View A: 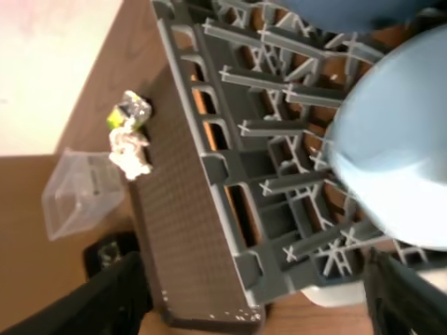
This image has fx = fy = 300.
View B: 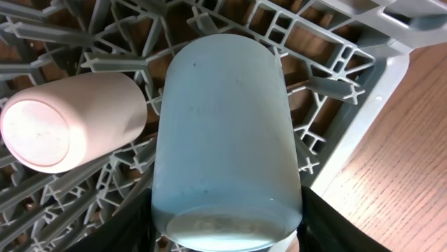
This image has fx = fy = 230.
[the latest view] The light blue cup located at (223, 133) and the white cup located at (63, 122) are 10.7 centimeters apart.
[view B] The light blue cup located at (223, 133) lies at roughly 8.3 centimeters from the camera.
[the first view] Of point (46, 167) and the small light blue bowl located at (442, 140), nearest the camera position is the small light blue bowl located at (442, 140).
